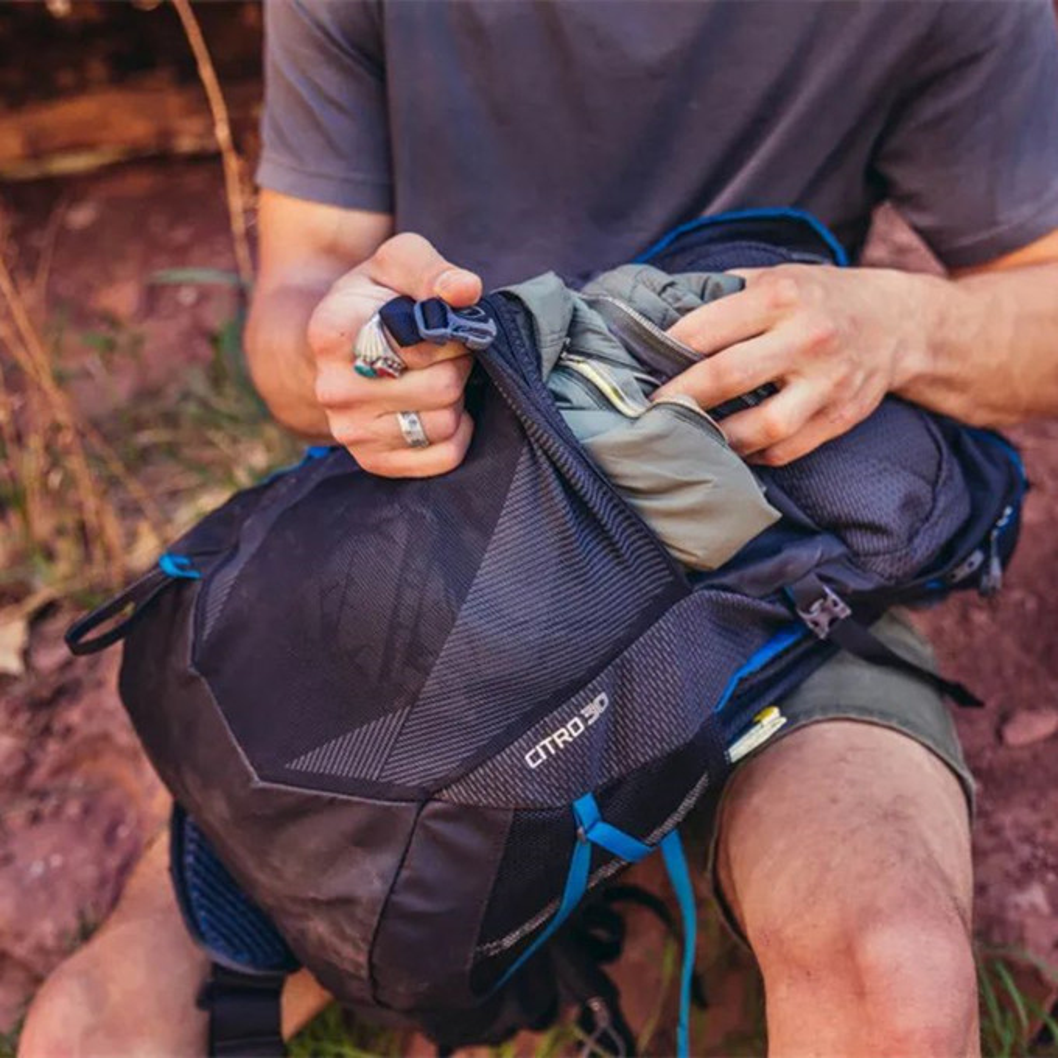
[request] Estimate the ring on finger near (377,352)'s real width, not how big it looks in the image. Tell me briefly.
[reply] Roughly 2.0 centimeters.
